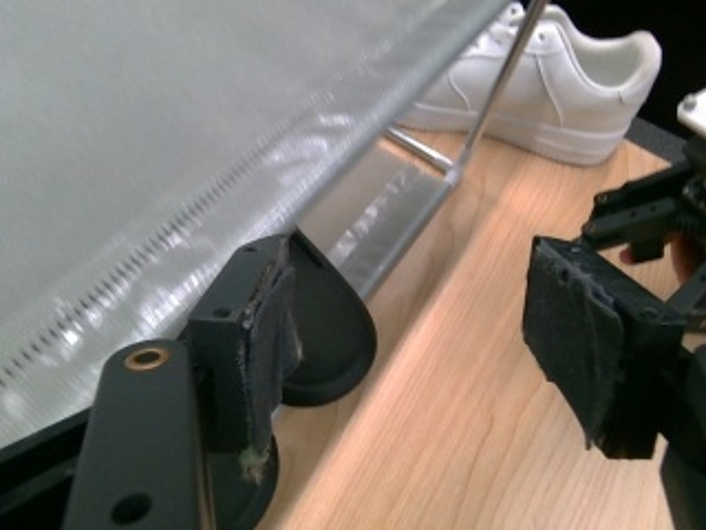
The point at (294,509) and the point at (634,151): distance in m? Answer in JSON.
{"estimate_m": 0.443}
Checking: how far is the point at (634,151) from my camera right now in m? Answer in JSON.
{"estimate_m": 0.464}
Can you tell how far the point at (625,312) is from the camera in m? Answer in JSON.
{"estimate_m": 0.072}
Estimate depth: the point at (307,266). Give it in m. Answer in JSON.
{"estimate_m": 0.308}
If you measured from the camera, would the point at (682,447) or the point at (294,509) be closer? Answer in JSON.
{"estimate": "point at (682,447)"}
